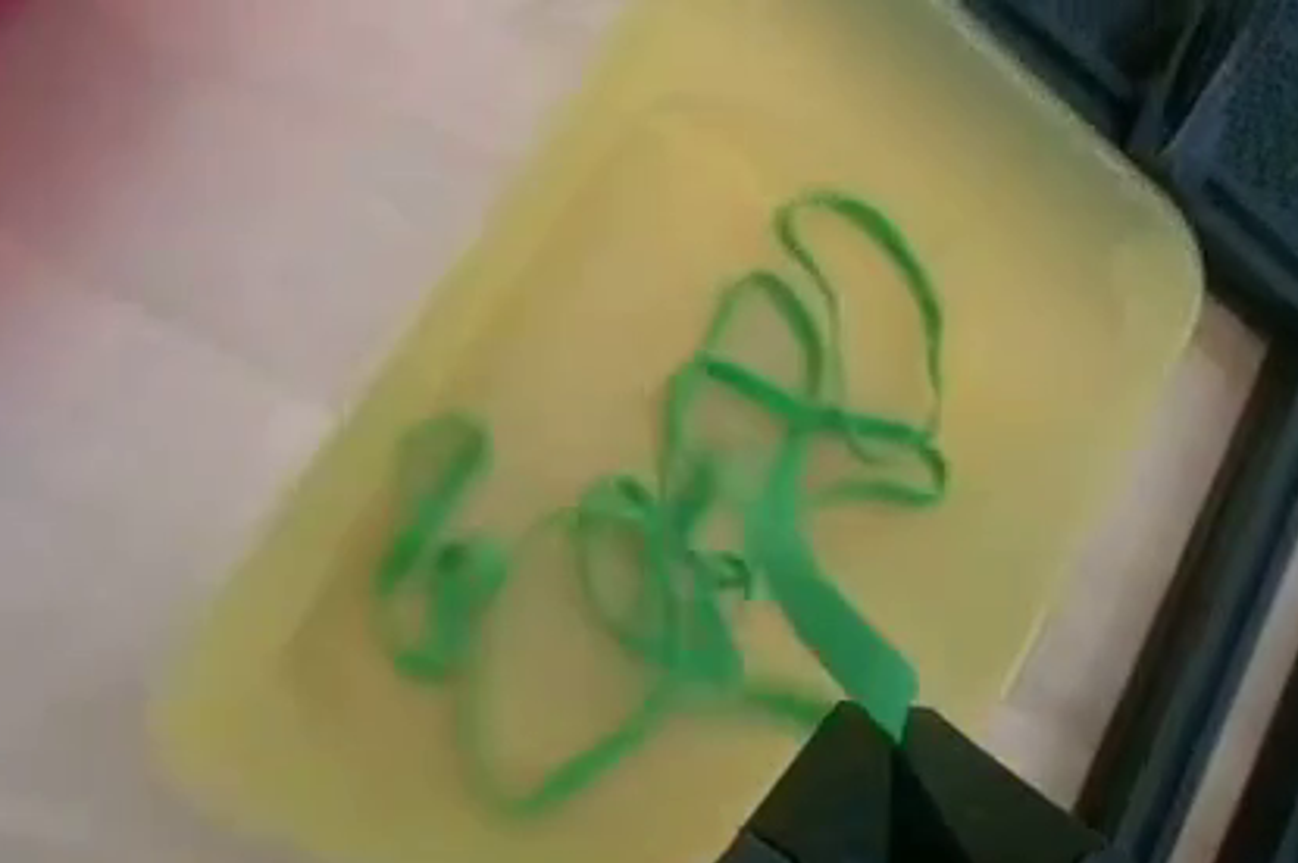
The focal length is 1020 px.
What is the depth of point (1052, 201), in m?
0.28
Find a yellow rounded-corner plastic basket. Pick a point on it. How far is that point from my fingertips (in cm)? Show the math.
Where the fingertips would meet: pixel (898, 743), depth ≈ 10.9 cm
Yellow rounded-corner plastic basket: pixel (1108, 267), depth ≈ 28.8 cm
Ahead = object depth - fingertip depth = 28.8 - 10.9 = 17.9 cm
Right of the fingertips ≈ 7.7 cm
Down from the fingertips ≈ -10.4 cm
Distance = √(ahead² + right² + down²) = √(17.9² + 7.7² + (-10.4)²) = 22.1 cm
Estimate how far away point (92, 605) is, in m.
0.20
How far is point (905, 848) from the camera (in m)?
0.09
